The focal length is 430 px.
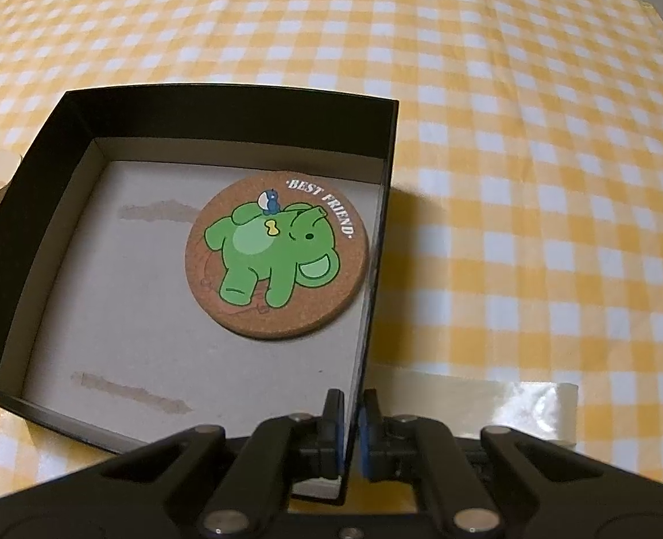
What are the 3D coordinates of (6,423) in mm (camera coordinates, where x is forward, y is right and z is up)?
(189, -197, -88)

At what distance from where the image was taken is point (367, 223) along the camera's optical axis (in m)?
0.236

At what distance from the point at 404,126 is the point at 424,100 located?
0.030m

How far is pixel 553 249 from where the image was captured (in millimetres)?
232

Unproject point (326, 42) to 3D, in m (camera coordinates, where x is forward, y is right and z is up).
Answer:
(0.311, -0.006, 0.183)

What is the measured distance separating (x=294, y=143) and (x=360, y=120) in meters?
0.043

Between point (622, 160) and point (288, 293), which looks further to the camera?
point (622, 160)

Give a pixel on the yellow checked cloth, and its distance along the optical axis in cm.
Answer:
[546,124], 27.5 cm

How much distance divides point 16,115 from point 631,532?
464 mm

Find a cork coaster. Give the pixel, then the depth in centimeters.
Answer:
(283, 253), 22.4 centimeters

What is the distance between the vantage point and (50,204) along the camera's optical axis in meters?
0.214

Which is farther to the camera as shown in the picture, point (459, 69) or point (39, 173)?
point (459, 69)

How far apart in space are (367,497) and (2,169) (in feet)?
1.079

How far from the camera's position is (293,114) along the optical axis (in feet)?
0.699

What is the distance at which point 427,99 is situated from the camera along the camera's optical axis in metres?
0.282

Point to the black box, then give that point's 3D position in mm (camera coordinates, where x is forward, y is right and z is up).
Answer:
(231, 124), at (225, -56, 81)

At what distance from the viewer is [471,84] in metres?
0.289

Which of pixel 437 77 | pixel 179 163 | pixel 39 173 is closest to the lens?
pixel 39 173

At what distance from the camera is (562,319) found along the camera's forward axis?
0.704 feet

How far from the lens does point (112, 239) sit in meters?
0.235
